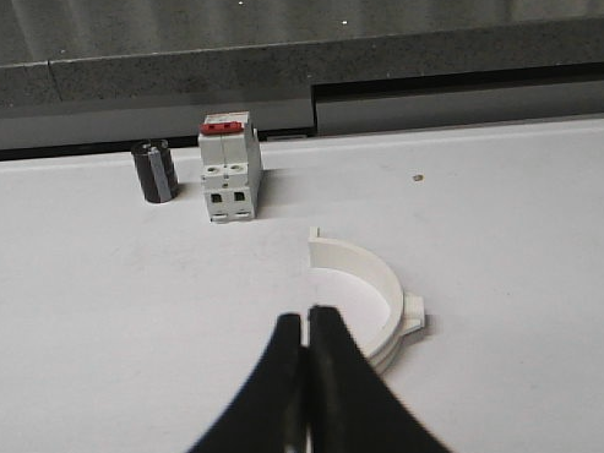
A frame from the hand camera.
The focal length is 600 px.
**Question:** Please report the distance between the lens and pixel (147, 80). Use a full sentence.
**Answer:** From the viewpoint of this photo, pixel (147, 80) is 52.9 cm away.

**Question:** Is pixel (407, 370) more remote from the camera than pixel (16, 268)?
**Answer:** No

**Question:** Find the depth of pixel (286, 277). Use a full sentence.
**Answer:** Measured from the camera, pixel (286, 277) is 40.4 cm away.

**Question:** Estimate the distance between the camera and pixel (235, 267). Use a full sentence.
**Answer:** From the look of it, pixel (235, 267) is 41.8 cm from the camera.

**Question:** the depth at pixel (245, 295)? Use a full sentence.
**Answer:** Pixel (245, 295) sits 39.3 cm from the camera.

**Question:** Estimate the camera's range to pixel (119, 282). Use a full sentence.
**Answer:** The depth at pixel (119, 282) is 41.9 cm.

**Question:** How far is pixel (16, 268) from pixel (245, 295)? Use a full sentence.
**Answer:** The vector from pixel (16, 268) to pixel (245, 295) has a length of 17.9 cm.

